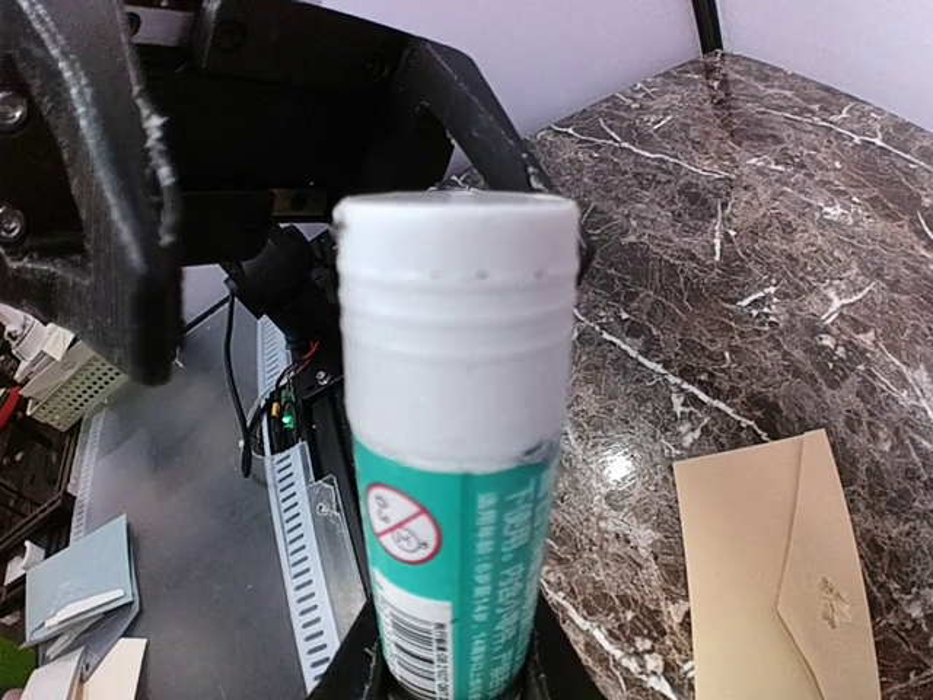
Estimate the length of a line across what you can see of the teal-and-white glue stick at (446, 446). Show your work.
Physical size ≈ 2.0 cm
Opposite edges: (356, 446), (557, 446)
Size in the image = 557 - 356 = 201 px
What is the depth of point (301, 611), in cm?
33.6
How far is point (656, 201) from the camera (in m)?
0.466
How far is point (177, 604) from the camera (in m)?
0.380
